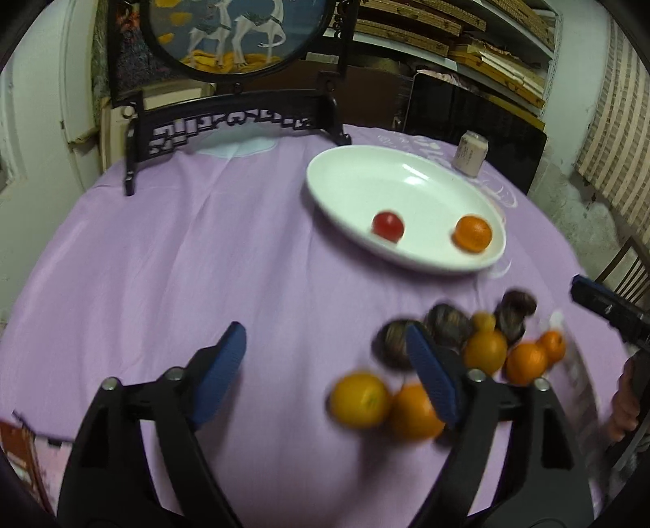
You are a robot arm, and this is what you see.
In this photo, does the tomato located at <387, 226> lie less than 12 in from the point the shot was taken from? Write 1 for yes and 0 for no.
1
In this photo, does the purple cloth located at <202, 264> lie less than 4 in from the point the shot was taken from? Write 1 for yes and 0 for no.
0
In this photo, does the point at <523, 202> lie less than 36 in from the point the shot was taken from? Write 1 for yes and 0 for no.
1
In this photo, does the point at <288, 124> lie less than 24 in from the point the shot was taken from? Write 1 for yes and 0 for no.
1
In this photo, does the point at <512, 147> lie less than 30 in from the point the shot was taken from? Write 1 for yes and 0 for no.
0
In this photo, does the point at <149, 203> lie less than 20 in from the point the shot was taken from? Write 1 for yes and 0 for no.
1
